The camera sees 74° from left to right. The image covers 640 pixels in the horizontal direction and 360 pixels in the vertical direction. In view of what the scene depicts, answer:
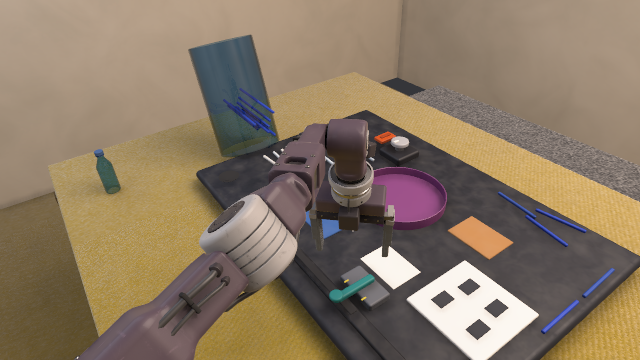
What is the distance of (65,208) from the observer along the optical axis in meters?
1.226

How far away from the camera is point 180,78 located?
2.681 metres

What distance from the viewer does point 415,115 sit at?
5.324ft

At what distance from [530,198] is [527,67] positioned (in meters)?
1.991

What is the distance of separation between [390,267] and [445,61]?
274.3cm

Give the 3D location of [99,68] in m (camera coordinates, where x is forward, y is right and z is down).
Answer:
(2.387, -1.244, -0.629)

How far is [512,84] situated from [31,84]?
2.921 metres

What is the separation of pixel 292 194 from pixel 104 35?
2.359m

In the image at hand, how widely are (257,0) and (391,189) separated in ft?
6.750

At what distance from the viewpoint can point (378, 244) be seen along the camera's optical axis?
39.22 inches

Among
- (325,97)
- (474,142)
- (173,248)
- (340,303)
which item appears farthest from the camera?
(325,97)

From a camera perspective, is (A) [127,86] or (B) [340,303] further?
(A) [127,86]

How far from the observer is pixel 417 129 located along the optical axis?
153.3 centimetres

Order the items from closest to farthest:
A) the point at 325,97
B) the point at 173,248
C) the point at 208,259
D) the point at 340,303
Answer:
the point at 208,259 < the point at 340,303 < the point at 173,248 < the point at 325,97

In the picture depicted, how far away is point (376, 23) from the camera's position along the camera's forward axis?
339.0cm

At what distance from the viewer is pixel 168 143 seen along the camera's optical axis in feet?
4.966

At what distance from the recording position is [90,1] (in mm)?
2216

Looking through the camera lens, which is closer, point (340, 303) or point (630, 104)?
point (340, 303)

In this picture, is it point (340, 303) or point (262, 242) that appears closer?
point (262, 242)

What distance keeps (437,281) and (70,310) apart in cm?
166.3

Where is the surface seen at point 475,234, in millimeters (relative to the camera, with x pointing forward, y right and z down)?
(1005, 369, 129)

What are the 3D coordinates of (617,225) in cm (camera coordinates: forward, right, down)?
(108.7, 76.4, 11.7)

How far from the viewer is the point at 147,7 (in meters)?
2.384
